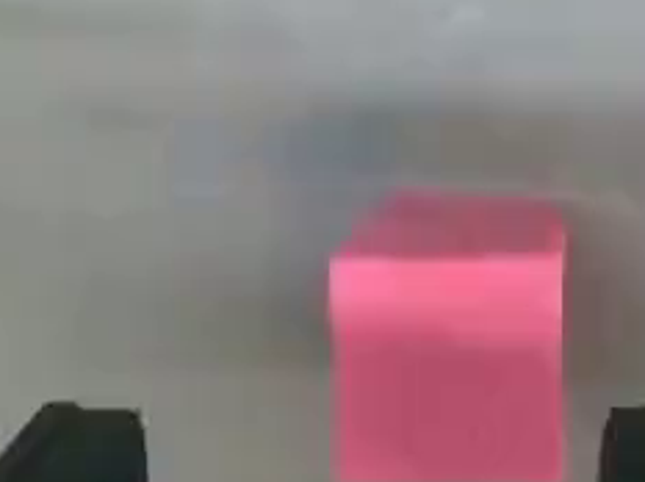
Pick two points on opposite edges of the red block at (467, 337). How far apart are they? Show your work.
Physical size ~ 5.9 cm
Endpoints: (330, 337), (563, 337)
Size in the image = 563 - 330 = 233 px
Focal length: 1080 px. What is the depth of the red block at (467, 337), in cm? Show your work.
Depth = focal length * physical size / size in the image = 1080 * 5.9 / 233 = 27.3 cm
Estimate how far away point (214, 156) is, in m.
0.397
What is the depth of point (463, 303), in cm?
27.0
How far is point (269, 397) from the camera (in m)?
0.401
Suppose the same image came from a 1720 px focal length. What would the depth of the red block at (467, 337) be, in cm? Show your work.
Depth = focal length * physical size / size in the image = 1720 * 5.9 / 233 = 43.6 cm
